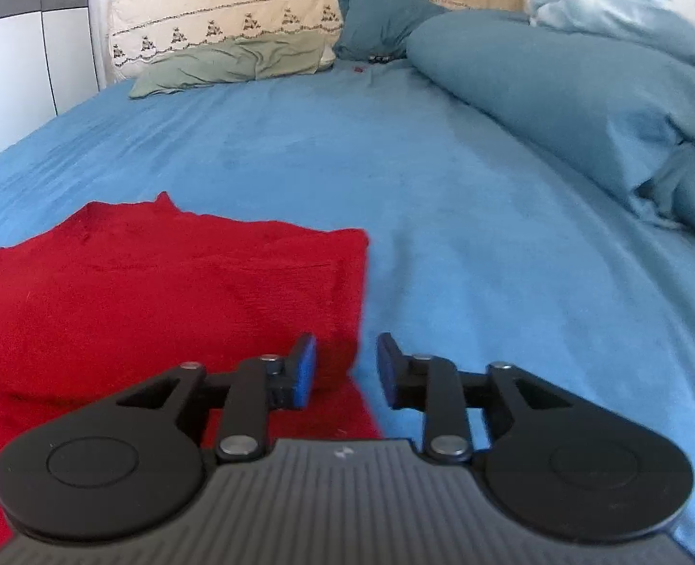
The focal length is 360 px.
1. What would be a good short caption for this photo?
Red garment on a blue bed
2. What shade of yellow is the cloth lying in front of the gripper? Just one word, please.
Red
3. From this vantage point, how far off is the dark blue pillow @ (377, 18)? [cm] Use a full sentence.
The camera is separated from the dark blue pillow @ (377, 18) by 98 centimetres.
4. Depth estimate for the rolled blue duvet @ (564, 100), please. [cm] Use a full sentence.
The distance from the camera to the rolled blue duvet @ (564, 100) comes out to 29 centimetres.
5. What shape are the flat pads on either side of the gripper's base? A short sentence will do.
They are round, like discs.
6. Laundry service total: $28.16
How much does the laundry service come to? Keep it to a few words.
$28.16
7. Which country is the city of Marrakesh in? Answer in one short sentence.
Marrakesh is in Morocco.
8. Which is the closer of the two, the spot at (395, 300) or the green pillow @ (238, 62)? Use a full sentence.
Of the spot at (395, 300) and the green pillow @ (238, 62), nearest the camera position is the spot at (395, 300).
